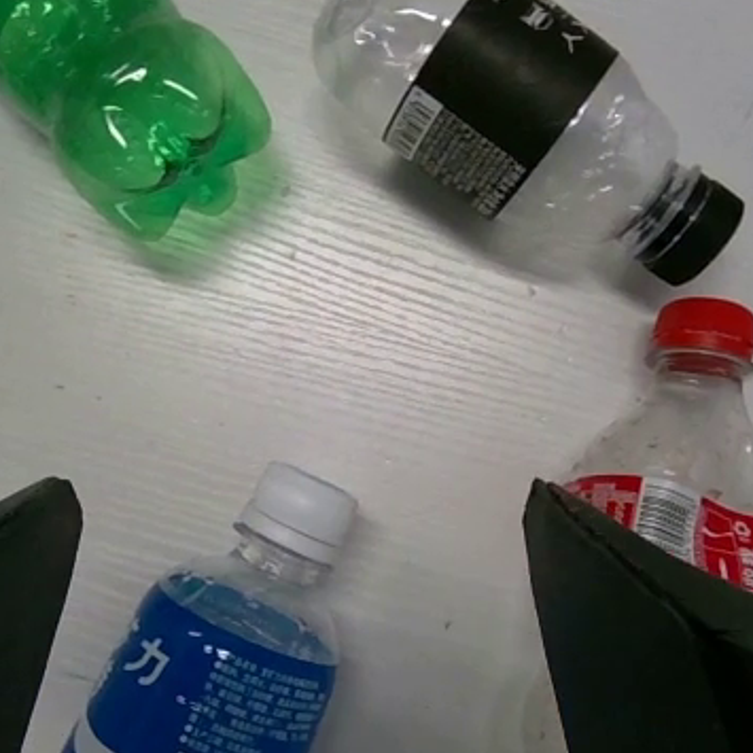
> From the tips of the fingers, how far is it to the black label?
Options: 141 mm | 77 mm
141 mm
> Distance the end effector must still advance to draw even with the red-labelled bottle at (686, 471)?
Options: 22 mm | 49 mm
49 mm
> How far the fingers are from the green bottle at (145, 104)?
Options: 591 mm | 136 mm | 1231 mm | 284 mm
136 mm
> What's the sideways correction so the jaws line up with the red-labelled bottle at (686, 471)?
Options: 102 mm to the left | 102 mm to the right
102 mm to the right
